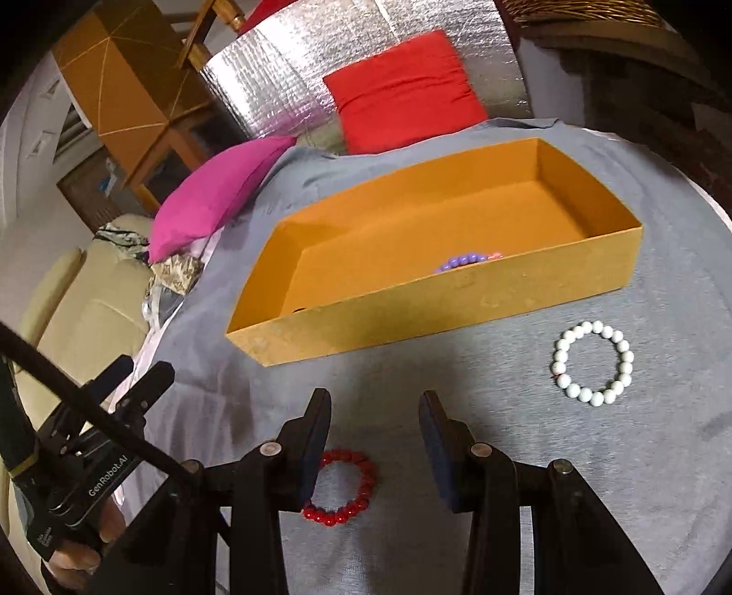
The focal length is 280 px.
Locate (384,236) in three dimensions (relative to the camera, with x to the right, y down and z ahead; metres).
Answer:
(0.017, -0.105, 0.334)

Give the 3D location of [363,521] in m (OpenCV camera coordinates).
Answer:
(-0.005, 0.133, 0.155)

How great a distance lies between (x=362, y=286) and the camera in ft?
0.966

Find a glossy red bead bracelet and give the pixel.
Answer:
(341, 486)

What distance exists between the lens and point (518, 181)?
287 mm

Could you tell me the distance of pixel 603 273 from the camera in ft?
0.498

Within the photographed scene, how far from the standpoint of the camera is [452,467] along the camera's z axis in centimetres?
7.1

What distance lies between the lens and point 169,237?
523mm

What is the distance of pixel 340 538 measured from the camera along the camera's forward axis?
0.499 feet

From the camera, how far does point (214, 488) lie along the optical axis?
2.36 inches

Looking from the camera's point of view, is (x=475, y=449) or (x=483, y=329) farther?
(x=483, y=329)

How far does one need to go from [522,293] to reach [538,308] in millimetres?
26

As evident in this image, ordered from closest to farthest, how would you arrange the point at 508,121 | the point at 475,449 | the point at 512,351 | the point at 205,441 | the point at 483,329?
the point at 475,449
the point at 512,351
the point at 483,329
the point at 205,441
the point at 508,121

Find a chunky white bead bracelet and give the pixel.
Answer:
[594,363]

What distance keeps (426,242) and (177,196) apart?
2.034ft

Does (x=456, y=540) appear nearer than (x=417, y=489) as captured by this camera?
Yes

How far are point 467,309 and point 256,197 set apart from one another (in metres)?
0.580

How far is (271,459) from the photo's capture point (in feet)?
0.228

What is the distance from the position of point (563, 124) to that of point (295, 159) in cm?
62.5
